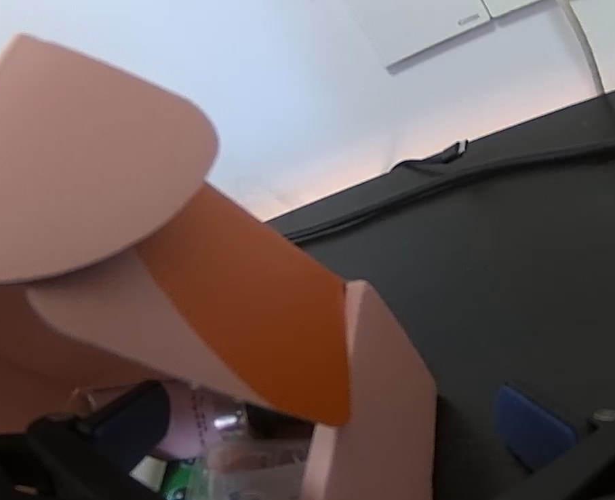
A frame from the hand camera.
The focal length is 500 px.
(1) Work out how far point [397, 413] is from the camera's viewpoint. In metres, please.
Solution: About 0.136 m.
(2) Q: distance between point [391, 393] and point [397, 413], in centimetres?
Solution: About 0.6 cm.
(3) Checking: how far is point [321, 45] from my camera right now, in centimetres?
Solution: About 34.1 cm.
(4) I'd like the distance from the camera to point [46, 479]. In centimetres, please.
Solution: About 7.6 cm.
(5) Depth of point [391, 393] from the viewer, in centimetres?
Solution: About 13.7 cm.
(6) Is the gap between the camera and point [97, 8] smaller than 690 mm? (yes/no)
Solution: Yes.
